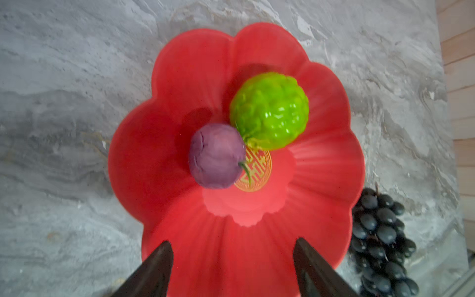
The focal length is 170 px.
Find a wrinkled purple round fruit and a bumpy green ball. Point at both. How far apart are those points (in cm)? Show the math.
Wrinkled purple round fruit: pixel (216, 156), depth ≈ 13.5 cm
Bumpy green ball: pixel (269, 103), depth ≈ 14.0 cm
Offset across the image ≈ 6.0 cm
Depth offset = 14.0 - 13.5 = 0.5 cm
Total distance = √(offset across the image² + depth offset²) = √(6.0² + 0.5²) = 6.0 cm
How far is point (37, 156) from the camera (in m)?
0.139
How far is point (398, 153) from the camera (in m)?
0.313
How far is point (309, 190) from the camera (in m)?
0.215
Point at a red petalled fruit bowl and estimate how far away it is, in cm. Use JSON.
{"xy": [233, 230], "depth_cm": 18.7}
